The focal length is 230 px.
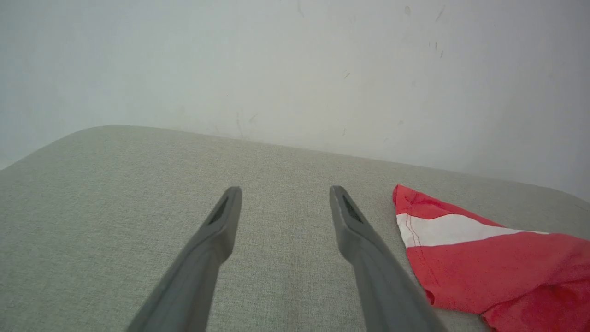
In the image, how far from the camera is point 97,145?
362mm

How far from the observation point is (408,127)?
0.544m

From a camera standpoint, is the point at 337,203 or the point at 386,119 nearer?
the point at 337,203

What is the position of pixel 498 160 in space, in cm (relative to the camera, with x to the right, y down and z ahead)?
(53.4, -4.3, 57.0)

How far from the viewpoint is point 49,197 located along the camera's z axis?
9.71 inches

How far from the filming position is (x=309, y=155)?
0.410m

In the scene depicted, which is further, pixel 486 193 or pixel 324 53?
pixel 324 53

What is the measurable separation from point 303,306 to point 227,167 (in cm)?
22.0

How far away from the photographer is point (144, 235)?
0.217 m

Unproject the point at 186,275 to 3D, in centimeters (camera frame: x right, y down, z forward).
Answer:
(-3.0, 2.7, 6.2)

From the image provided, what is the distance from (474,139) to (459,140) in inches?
1.43

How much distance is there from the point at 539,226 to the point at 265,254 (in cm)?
39.8

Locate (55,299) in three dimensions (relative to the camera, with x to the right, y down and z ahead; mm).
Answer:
(-187, 96, 163)

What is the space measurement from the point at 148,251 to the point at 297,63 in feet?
1.453

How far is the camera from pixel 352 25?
1.431 ft

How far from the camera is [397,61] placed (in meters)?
0.465

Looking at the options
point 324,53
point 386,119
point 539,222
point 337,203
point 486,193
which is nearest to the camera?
point 337,203

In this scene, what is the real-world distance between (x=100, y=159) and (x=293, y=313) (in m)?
0.345

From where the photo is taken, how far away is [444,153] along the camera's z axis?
1.881ft

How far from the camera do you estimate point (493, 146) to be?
1.807 ft

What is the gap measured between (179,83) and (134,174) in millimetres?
327

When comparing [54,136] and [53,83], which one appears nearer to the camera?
[53,83]

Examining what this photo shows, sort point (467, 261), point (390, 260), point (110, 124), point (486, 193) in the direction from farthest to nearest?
point (110, 124) → point (486, 193) → point (467, 261) → point (390, 260)
